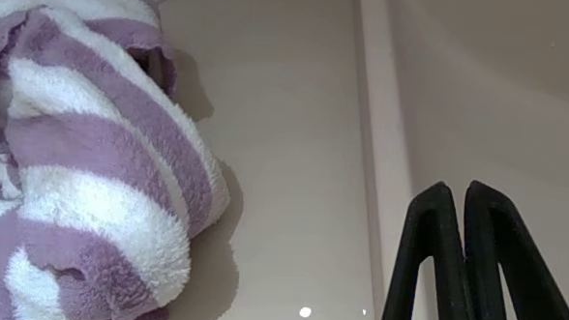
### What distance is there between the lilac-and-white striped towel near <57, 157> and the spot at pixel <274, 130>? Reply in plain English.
Around 143 millimeters, point to point.

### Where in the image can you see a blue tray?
I can't tell, because I don't see any blue tray.

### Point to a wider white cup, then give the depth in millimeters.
I don't see any wider white cup in this image.

